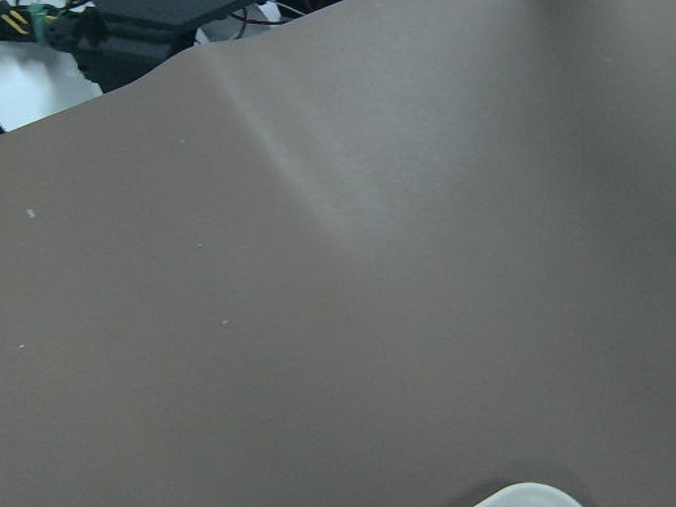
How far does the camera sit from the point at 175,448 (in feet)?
1.15

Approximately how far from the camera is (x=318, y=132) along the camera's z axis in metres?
0.45

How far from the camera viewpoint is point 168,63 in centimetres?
47.8

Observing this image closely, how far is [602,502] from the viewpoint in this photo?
33.6 cm

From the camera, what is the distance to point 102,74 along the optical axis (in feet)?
1.71

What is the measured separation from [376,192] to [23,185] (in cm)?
24.7

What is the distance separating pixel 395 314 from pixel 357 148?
12.9cm

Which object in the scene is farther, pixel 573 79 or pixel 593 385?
pixel 573 79

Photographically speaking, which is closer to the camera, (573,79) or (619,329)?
(619,329)

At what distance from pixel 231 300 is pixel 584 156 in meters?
0.27

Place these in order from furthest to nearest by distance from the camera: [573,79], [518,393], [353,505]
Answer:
[573,79] → [518,393] → [353,505]

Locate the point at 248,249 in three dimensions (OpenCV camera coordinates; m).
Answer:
(-0.059, -0.003, 0.407)

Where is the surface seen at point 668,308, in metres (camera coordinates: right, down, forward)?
(0.209, 0.035, 0.386)

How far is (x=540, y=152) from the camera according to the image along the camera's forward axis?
1.441ft

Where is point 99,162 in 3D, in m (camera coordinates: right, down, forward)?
(-0.170, -0.065, 0.438)

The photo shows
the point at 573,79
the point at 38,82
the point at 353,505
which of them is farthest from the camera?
the point at 38,82

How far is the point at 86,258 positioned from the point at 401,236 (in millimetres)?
208

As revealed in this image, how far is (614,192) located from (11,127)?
1.737 feet

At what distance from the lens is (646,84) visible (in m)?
0.47

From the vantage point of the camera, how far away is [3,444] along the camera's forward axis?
353 millimetres

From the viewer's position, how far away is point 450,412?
359 millimetres

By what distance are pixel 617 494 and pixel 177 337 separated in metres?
0.27

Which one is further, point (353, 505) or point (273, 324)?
point (273, 324)
